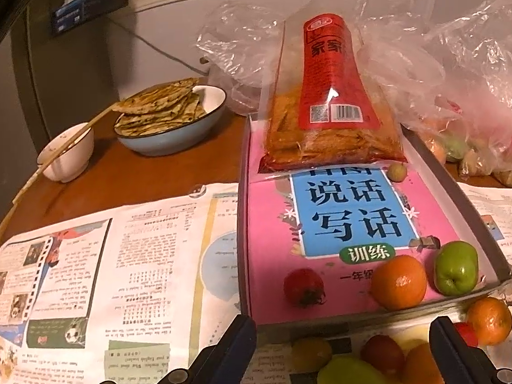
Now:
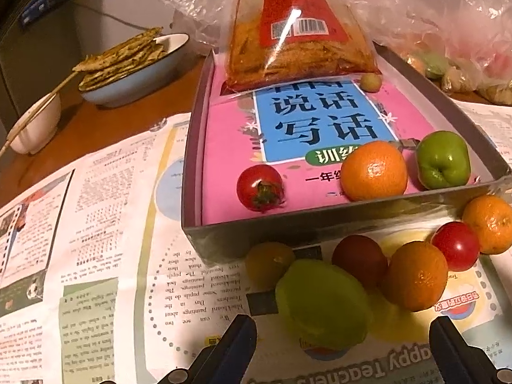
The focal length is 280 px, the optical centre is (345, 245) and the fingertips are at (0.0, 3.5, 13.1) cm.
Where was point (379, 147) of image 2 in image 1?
[406, 262]
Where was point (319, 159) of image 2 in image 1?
[351, 258]
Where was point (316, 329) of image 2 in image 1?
out of view
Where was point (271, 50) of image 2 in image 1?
[309, 133]
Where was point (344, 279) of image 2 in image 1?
[370, 371]
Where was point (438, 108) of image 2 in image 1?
[455, 203]
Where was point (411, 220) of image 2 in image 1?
[425, 318]
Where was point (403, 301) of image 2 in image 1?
out of view
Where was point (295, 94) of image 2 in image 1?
[329, 180]
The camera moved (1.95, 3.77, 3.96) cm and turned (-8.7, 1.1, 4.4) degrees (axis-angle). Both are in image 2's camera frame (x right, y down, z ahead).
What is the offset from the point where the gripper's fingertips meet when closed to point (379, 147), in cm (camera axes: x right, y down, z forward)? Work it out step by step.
Same point in image 1: (406, 262)
Lens distortion: too large to triangulate
Depth by eye ≈ 15.8 cm
Right of the camera ≈ 2.0 cm
Down from the camera ≈ -5.8 cm
Offset = (right, down, depth) − fingertips = (2.0, -5.8, 15.8) − (0.0, 3.5, 13.1) = (2.0, -9.3, 2.7) cm
Is that point where the fingertips would close? no
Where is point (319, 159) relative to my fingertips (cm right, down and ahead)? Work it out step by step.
Same point in image 1: (351, 258)
Lens distortion: small
Without the rotation = (351, 258) rotated by (8.7, -1.1, -4.4) degrees = (345, 215)
Parallax in y = 215 − 159 = 56 px
Pixels from centre = 215 − 245 = -30 px
Depth = (focal length × move down − pixels from centre × move ahead) ÷ parallax = (280 × 3.77 − (-30) × 3.96) ÷ 56 = (1055.6 − (-118.8)) ÷ 56 = 1174.4 ÷ 56 = 21.0 cm
Right of the camera ≈ -2.0 cm
Down from the camera ≈ -6.7 cm
Offset = (right, down, depth) − fingertips = (-2.0, -6.7, 21.0) − (0.0, 3.5, 13.1) = (-2.0, -10.2, 7.9) cm
Is that point where the fingertips would close? no
